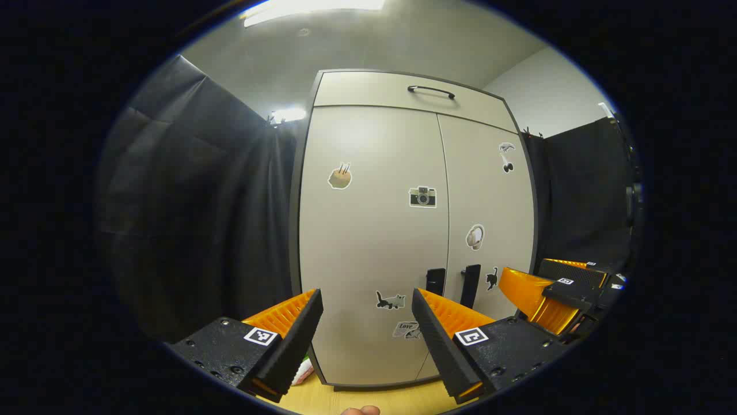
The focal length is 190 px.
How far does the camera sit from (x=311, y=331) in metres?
0.105

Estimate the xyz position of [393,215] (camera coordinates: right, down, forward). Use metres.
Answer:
(0.042, 0.009, 0.292)

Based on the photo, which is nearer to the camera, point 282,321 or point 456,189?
point 282,321

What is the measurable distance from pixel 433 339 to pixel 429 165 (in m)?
0.297

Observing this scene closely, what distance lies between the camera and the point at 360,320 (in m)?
0.273

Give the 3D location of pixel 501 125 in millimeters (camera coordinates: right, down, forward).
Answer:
(340, -245, 326)

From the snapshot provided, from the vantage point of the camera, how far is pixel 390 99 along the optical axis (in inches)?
12.46

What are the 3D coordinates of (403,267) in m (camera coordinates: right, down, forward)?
(0.059, 0.106, 0.286)

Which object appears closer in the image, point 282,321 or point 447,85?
point 282,321

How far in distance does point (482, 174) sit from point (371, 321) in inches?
14.95

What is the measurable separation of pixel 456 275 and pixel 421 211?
0.503 ft

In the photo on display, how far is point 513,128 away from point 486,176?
0.743 feet

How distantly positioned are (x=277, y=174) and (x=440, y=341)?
2.992 ft

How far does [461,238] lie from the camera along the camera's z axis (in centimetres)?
29.7

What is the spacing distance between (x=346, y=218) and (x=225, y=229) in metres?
0.575

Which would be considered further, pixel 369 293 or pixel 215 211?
pixel 215 211

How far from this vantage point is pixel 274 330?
7.6 centimetres

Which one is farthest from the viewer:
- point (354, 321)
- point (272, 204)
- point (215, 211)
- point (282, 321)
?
point (272, 204)

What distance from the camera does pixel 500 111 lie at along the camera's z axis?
1.095ft

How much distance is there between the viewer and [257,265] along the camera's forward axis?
0.663 metres

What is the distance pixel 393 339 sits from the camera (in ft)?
0.904

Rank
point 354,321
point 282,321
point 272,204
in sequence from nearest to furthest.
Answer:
point 282,321, point 354,321, point 272,204

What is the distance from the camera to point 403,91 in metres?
0.321
